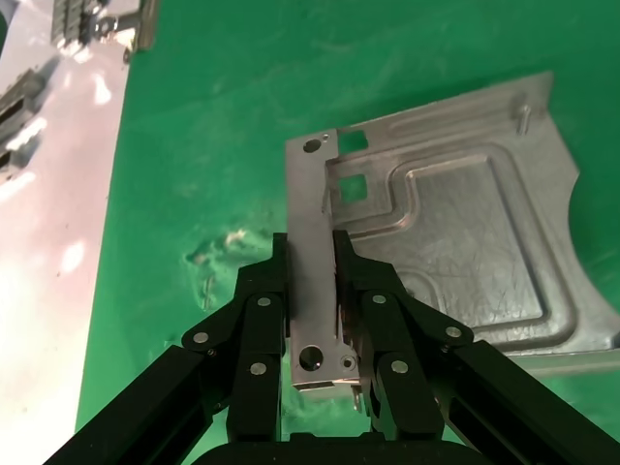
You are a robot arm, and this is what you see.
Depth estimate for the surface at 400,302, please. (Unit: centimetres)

12.1

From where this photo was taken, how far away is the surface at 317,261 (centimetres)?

15.5

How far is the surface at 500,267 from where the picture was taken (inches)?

6.8

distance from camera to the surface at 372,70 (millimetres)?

238

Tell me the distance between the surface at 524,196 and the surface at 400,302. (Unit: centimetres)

9.2

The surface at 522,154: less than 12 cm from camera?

Nope

